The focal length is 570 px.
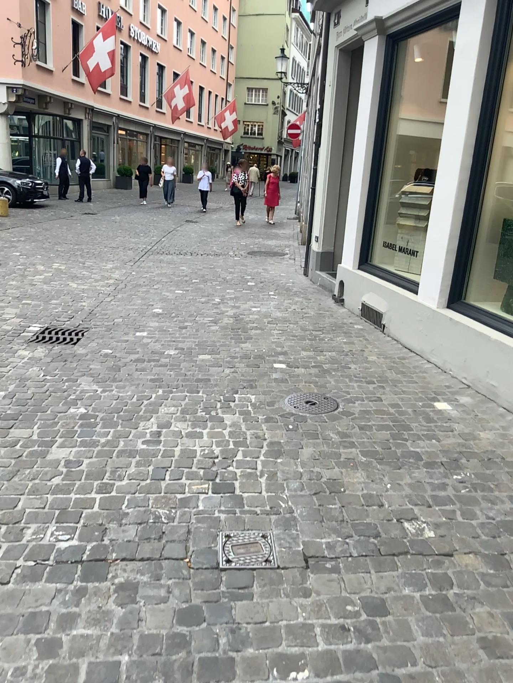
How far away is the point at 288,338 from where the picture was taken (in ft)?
15.9

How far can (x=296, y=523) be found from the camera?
7.46ft

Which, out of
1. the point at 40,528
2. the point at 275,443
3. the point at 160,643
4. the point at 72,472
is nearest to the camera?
the point at 160,643

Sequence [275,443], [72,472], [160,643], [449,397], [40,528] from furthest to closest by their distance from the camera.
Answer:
[449,397], [275,443], [72,472], [40,528], [160,643]

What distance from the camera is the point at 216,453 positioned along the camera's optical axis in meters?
2.81

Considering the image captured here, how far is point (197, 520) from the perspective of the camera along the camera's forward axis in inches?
89.1

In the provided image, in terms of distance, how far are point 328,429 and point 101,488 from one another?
4.18 ft

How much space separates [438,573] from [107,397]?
2.17 meters

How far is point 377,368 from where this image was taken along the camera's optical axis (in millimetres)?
4195

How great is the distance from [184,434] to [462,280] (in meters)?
2.54

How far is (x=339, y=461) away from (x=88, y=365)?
6.69 feet

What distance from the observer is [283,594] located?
6.15ft

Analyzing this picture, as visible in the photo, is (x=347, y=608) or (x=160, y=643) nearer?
(x=160, y=643)

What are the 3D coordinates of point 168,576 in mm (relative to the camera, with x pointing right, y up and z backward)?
(-298, -828, -1938)

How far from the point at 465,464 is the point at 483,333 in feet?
4.21

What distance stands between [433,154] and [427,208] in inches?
15.8

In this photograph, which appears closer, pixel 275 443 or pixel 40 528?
pixel 40 528

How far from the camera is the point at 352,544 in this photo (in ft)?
7.04

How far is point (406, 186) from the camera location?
15.8ft

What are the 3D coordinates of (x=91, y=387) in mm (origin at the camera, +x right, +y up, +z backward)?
(-1047, -337, -3609)

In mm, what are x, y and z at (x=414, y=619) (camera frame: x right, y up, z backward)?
(498, -896, -1782)

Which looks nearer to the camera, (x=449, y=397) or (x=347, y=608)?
(x=347, y=608)

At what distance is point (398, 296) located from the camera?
15.7 ft
